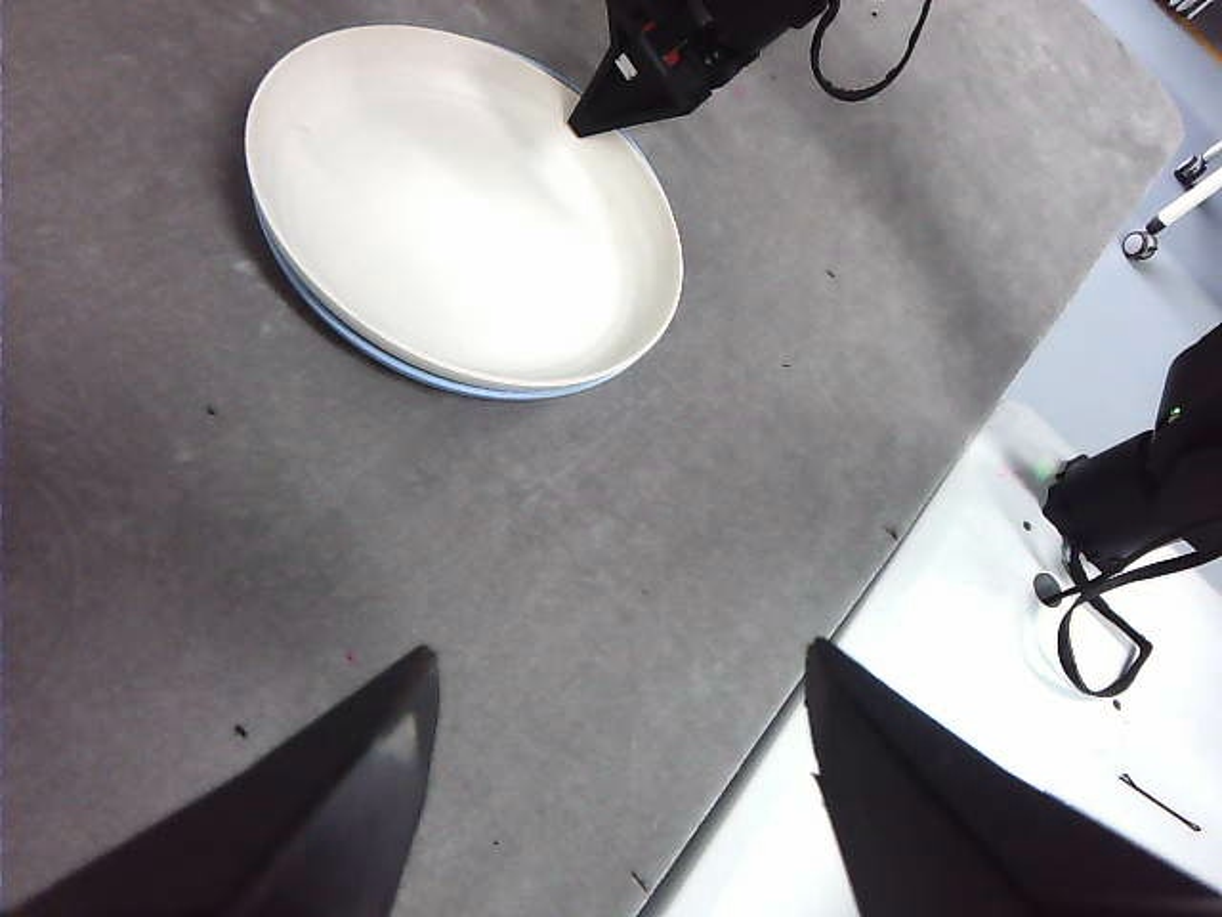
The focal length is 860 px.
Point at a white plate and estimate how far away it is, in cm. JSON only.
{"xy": [499, 249], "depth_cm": 42.2}
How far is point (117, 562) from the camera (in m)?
0.305
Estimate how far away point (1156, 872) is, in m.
0.070
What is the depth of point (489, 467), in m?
0.380
